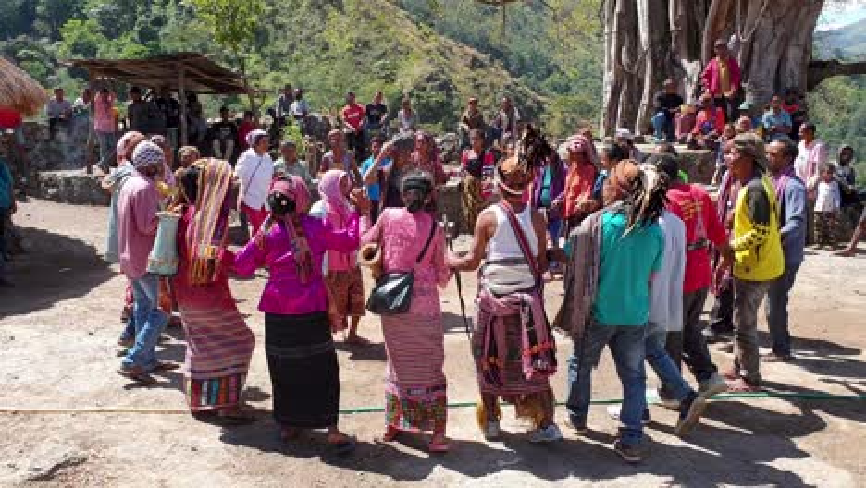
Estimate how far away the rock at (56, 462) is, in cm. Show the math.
Edges: (26, 480), (84, 452)
Actual size ≈ 34.8 cm
Size in pixels = √((84 − 26)² + (480 − 452)²) = 64 px
Focal length ≈ 790 px
Depth = focal length × actual size ÷ size in pixels = 790 × 34.8 ÷ 64 = 429.6 cm
